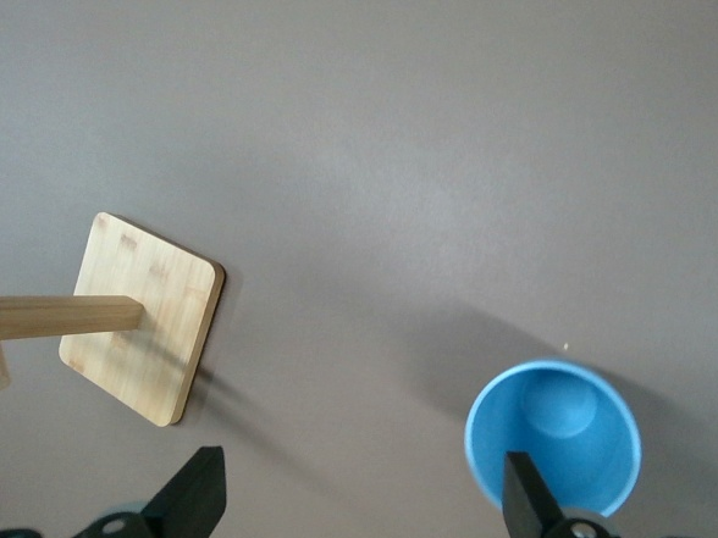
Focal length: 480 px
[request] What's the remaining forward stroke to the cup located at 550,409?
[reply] 15.1 centimeters
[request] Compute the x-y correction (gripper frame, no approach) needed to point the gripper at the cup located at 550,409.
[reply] Right: 11.4 centimeters, then down: 2.6 centimeters
